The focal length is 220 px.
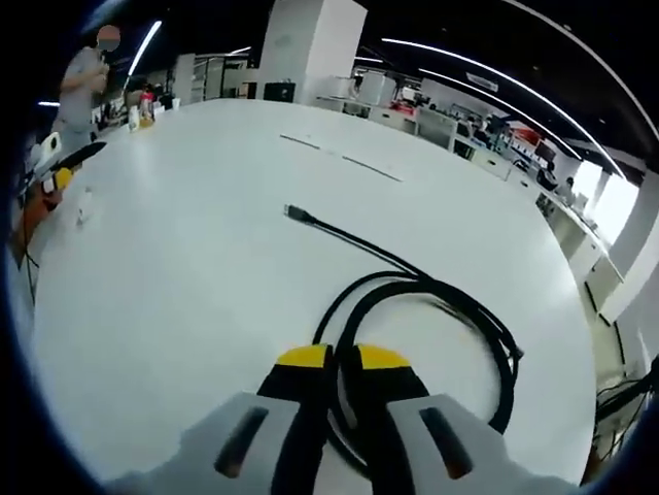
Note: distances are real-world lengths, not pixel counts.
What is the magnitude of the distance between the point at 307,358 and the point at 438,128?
2.093 m

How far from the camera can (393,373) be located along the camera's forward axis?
0.265 feet

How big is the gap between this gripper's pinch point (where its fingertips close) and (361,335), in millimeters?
9

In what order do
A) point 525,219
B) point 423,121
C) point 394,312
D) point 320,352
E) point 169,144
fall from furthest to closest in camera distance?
point 423,121 → point 525,219 → point 169,144 → point 394,312 → point 320,352

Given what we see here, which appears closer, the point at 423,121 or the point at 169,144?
the point at 169,144

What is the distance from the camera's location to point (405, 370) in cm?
8.2

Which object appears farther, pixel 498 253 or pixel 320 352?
pixel 498 253

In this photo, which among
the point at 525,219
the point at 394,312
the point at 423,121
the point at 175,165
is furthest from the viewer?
the point at 423,121

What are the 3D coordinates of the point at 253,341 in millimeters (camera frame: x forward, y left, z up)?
(118, 55, -56)

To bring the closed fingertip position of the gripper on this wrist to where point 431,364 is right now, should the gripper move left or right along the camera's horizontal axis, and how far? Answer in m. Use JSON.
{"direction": "right", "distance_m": 0.050}

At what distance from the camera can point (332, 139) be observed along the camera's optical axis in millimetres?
475

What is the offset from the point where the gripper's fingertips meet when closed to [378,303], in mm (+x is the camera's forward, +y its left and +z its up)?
(31, -16, 16)

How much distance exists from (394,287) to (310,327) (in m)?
0.071

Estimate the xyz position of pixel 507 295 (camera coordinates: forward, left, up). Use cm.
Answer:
(18.9, -18.6, -5.0)

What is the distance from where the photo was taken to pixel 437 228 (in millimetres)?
257

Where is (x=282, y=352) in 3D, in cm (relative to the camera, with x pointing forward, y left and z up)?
(11.8, 3.6, -6.1)

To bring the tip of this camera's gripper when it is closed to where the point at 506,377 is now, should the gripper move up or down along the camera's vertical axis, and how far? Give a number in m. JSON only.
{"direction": "down", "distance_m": 0.046}

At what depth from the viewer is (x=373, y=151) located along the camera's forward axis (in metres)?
0.460

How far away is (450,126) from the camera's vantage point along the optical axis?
1.482 metres

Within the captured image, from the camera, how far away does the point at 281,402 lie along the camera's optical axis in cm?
6.1

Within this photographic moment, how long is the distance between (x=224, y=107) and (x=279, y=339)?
1.251 m

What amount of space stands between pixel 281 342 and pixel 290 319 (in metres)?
0.018

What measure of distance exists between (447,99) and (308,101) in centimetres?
486.9

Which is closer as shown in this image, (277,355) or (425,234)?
(277,355)

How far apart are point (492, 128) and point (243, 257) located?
6224mm

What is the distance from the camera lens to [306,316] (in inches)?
5.50

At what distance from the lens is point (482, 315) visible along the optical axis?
15.4 cm
